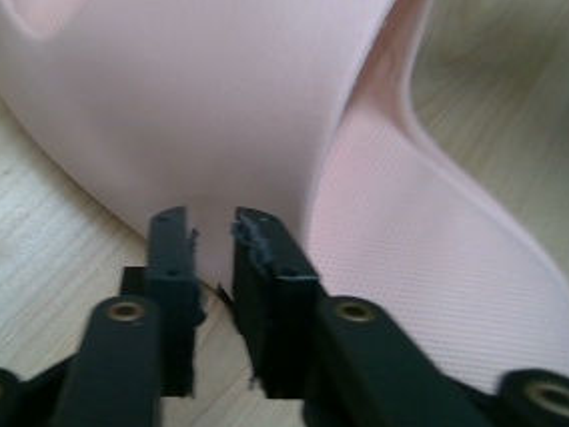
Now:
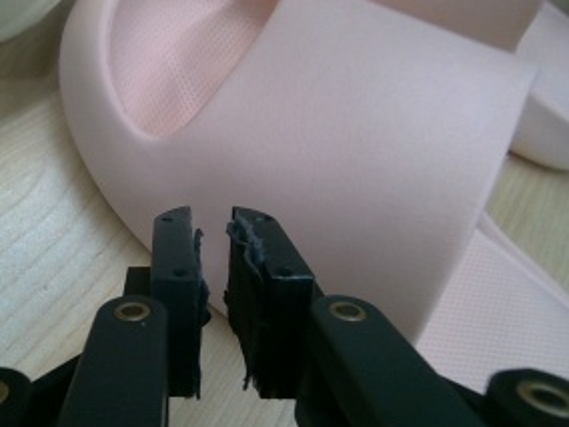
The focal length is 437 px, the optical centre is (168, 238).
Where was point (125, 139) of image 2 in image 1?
[17, 39]
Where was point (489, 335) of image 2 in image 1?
[417, 253]
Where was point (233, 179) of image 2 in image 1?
[116, 70]
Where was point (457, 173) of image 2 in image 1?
[328, 40]
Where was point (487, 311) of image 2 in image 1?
[417, 229]
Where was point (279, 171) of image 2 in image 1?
[158, 57]
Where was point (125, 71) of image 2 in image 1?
out of view
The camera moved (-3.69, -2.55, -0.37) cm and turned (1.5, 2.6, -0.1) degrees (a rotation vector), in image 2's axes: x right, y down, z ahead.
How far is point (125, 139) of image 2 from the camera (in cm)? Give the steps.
Same point in image 1: (17, 39)
Lens distortion: small
Without the rotation = (17, 39) rotated by (-1.5, -2.6, 0.1) degrees = (-3, 49)
Disparity in x = -3 - 125 = -128 px
Pixels from centre = -3 - 168 = -171 px
Depth = (focal length × move right - pixels from centre × move ahead) / disparity = (437 × (-3.69) - (-171) × (-0.37)) / (-128) = (-1612.53 - 63.27) / (-128) = -1675.8 / (-128) = 13.1 cm
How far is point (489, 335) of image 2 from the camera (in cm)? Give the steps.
Same point in image 1: (417, 253)
Lens distortion: small
Without the rotation = (417, 253) rotated by (-1.5, -2.6, 0.1) degrees = (392, 264)
Disparity in x = 392 - 489 = -97 px
Pixels from centre = 392 - 168 = 224 px
Depth = (focal length × move right - pixels from centre × move ahead) / disparity = (437 × (-3.69) - 224 × (-0.37)) / (-97) = (-1612.53 - (-82.88)) / (-97) = -1529.65 / (-97) = 15.8 cm
